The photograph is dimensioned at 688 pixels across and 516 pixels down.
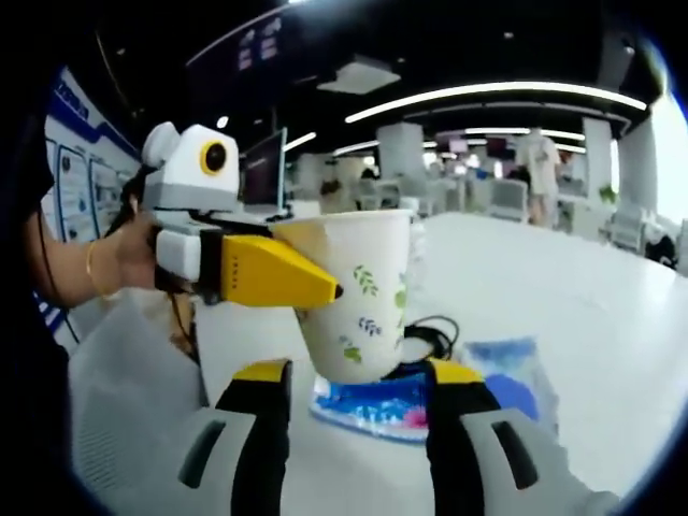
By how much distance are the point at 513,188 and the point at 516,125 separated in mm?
3674

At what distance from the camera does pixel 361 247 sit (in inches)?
3.32

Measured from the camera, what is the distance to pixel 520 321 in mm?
290

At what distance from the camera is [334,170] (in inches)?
198.91

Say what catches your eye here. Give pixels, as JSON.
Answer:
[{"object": "white table", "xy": [559, 291]}, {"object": "black cable", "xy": [430, 328]}]

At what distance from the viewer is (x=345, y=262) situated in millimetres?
85

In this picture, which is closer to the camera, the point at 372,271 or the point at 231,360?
the point at 372,271

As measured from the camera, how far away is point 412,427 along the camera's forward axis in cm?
17.4

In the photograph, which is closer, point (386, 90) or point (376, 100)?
point (386, 90)

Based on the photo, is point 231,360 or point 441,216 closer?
point 231,360

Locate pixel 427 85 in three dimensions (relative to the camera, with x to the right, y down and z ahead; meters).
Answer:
(1.321, -3.234, 3.090)

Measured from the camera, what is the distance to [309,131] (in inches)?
197.88

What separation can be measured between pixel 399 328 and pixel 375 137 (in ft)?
19.187

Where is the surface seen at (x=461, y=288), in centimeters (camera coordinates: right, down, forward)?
(21.2, 5.3, 41.8)

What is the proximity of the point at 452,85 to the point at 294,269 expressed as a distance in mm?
4479

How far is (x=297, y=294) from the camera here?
0.266 ft

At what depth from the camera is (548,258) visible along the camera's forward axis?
479 millimetres

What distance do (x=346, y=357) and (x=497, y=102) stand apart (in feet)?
18.403
